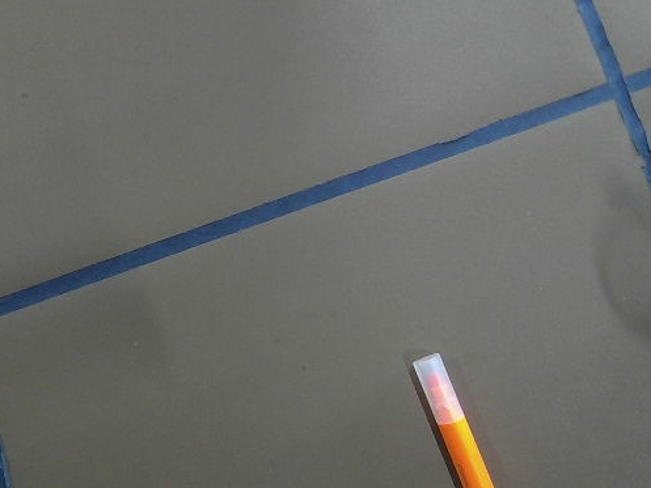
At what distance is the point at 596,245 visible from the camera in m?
0.353

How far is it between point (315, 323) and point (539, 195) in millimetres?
148

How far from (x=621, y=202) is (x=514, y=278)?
76mm

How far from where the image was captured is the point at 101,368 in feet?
1.100

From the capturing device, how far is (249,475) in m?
0.334

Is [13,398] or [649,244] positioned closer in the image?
[13,398]

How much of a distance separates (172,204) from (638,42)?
28.7 cm

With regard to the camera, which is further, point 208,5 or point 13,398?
point 208,5

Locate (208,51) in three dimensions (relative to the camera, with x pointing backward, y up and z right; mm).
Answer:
(-354, 112, -68)

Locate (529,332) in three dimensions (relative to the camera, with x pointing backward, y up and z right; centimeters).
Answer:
(-34.7, -5.0, 11.5)

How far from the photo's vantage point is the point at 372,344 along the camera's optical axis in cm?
34.3

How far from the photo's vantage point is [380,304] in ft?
1.133

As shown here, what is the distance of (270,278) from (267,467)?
0.106m

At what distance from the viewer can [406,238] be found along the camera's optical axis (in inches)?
13.75

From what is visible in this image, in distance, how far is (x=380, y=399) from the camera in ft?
1.117

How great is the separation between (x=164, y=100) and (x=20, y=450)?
21.5 centimetres

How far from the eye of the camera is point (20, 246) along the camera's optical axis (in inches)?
13.37

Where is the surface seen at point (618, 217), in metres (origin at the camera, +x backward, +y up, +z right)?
(-0.355, 0.015, 0.167)

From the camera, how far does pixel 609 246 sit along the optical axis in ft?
1.160

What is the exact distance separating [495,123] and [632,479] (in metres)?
0.214
